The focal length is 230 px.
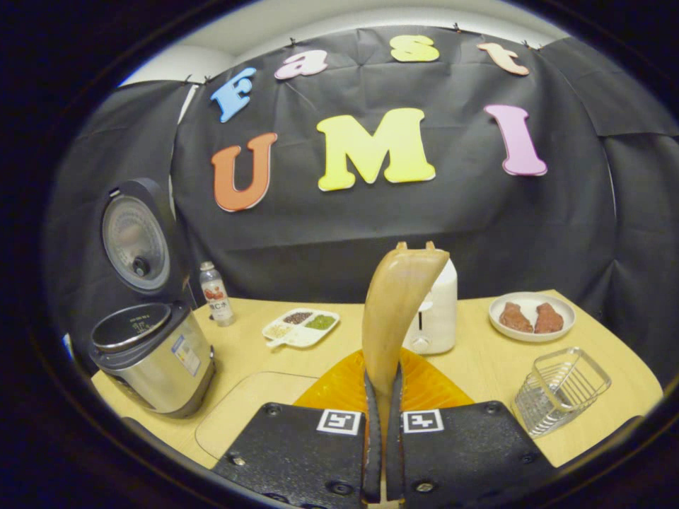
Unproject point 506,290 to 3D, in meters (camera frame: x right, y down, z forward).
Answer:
(0.559, 0.141, 0.611)

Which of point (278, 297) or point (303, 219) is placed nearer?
point (303, 219)

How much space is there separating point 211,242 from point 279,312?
0.477 metres

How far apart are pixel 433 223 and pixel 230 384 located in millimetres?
694

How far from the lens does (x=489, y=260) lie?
2.002 feet

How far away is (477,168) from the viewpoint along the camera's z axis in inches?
22.19

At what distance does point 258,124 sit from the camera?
717 millimetres

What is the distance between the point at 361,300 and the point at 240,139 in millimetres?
841

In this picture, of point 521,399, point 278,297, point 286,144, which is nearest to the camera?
point 521,399

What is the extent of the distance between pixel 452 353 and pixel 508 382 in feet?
0.432

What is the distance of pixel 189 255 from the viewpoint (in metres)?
0.888

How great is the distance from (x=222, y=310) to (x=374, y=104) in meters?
0.863

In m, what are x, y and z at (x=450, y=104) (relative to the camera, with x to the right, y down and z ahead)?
(0.338, -0.580, 0.537)

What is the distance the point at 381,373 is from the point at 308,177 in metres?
0.720

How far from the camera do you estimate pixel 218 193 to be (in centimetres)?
79.6

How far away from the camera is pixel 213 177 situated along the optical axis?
0.792 m

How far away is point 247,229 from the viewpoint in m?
0.789

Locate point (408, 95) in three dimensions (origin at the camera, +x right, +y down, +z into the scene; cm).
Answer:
(20.2, -62.2, 57.1)

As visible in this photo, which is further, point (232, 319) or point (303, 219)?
point (303, 219)

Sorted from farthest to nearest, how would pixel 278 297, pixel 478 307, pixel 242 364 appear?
pixel 278 297 > pixel 478 307 > pixel 242 364

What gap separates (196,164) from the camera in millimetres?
797

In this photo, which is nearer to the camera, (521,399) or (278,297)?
(521,399)

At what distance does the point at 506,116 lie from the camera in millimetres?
470
